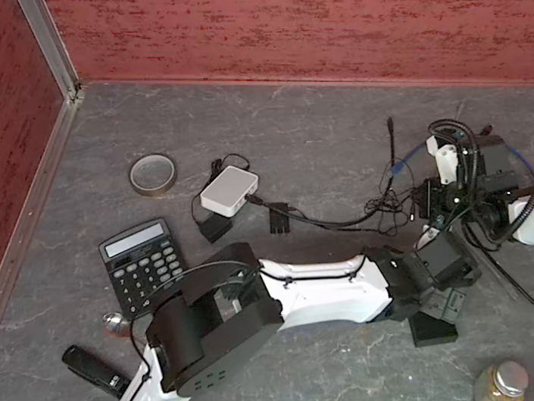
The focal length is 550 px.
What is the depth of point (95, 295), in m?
0.921
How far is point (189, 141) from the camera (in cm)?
113.6
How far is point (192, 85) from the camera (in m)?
1.239
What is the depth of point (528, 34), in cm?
117.0
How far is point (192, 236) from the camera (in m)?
0.993
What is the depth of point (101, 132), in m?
1.156
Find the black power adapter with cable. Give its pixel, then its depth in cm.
(212, 227), 98.6 cm
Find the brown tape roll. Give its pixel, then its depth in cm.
(150, 174), 108.1 cm
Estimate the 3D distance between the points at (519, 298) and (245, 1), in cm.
74.6
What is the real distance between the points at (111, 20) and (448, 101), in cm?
74.2
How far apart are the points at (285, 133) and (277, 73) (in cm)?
17.4
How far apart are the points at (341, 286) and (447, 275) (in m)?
0.184
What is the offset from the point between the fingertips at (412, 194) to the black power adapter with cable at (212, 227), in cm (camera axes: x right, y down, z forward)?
-36.0, 5.8, -0.4
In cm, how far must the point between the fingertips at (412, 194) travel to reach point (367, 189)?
11.2
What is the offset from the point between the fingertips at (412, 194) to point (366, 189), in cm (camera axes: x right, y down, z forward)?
-7.4, 0.0, 8.9
